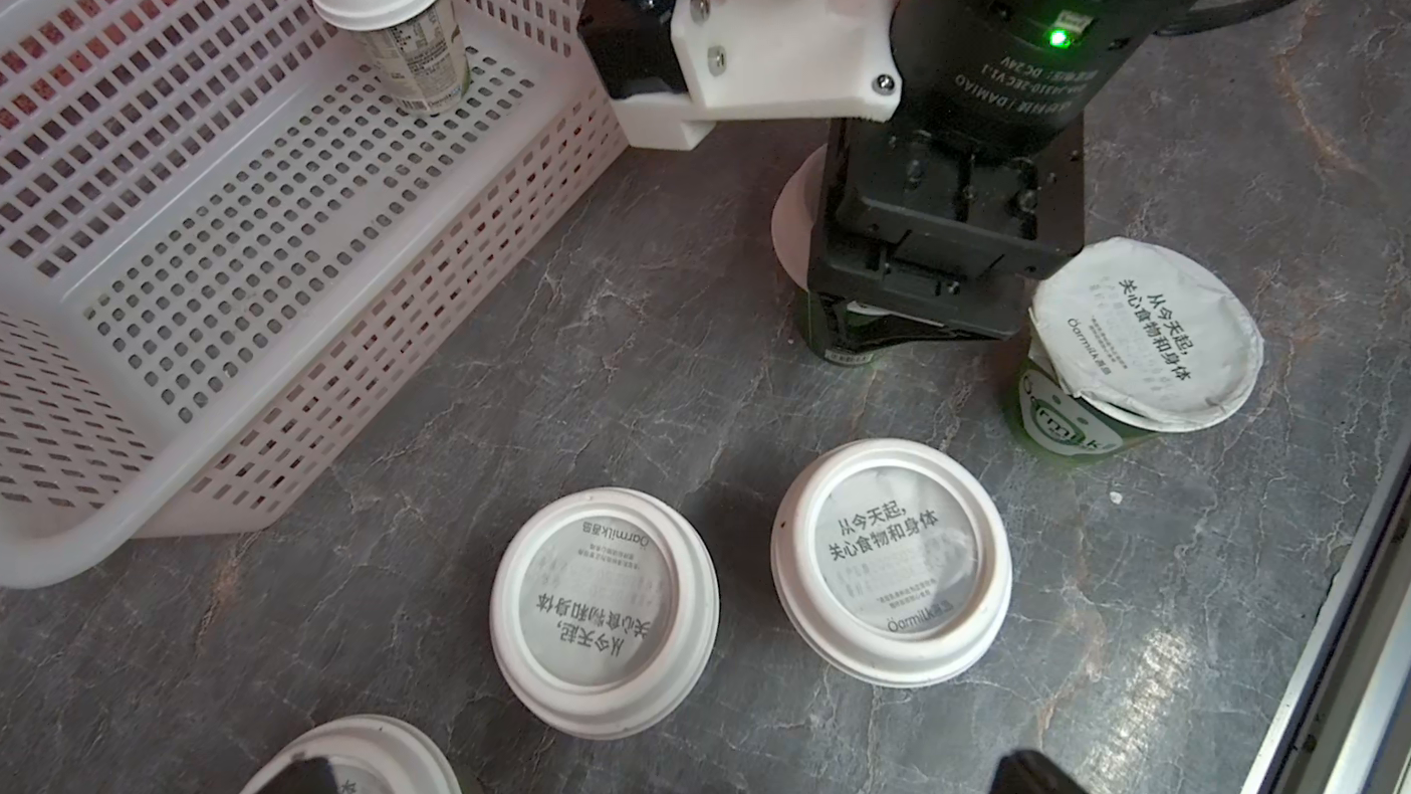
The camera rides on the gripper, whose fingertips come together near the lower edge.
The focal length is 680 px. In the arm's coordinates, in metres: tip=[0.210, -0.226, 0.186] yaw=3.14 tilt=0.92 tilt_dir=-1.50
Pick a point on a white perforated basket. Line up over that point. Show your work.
White perforated basket: at (119, 251)
Going straight down, the gripper lands at: (710, 767)
Offset right in the picture ≈ -0.316 m
Offset up in the picture ≈ 0.238 m
Picture right, in the arm's axes = (cos(yaw), sin(yaw)) = (cos(3.14), sin(3.14)) = (-1.000, 0.002)
Picture up, in the arm's axes = (-sin(yaw), cos(yaw)) = (-0.002, -1.000)
Move = offset right × picture right + offset up × picture up = -0.316 × (-1.000, 0.002) + 0.238 × (-0.002, -1.000) = (0.316, -0.239) m
New position = tip + move = (0.210, -0.226) + (0.316, -0.239) = (0.526, -0.465) m
Distance to move = √(0.316² + (-0.239)²) = 0.396 m
Lined up to begin with (within 0.02 m)? 0.396 ≥ 0.02, so no
